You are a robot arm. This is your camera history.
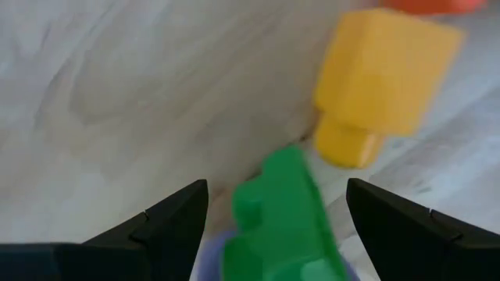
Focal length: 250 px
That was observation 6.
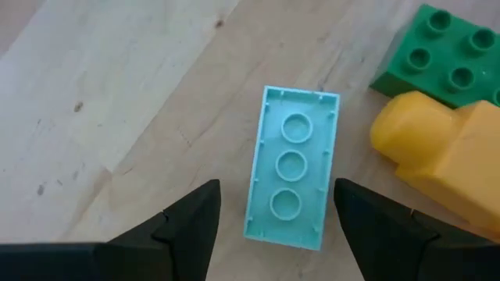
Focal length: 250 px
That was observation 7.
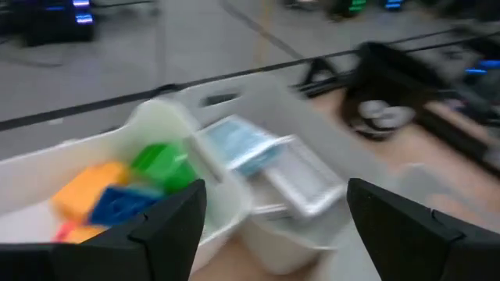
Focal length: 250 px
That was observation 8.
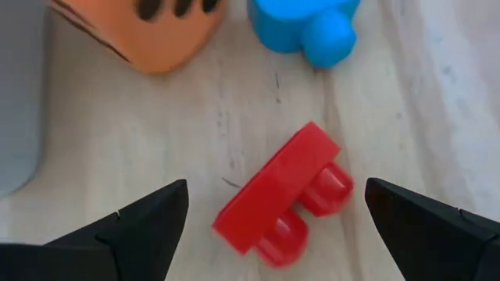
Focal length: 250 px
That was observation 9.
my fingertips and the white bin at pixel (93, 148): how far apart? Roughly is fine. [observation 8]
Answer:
18 cm
